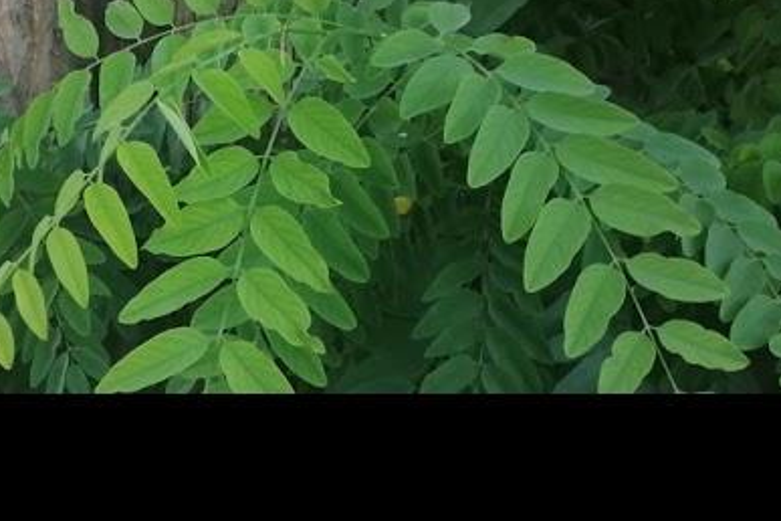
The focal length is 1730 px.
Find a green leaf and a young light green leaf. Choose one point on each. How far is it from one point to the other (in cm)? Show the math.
Green leaf: pixel (612, 164), depth: about 62.7 cm
Young light green leaf: pixel (156, 360), depth: about 61.7 cm
Gap in the image plane: about 17.9 cm
Depth gap = 62.7 - 61.7 = 1.0 cm
Distance = sqrt(gap in the image plane^2 + depth gap^2) = sqrt(17.9^2 + 1.0^2) = 17.9 cm
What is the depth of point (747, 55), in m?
0.92
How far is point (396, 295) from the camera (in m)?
0.75
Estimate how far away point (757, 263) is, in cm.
67.2
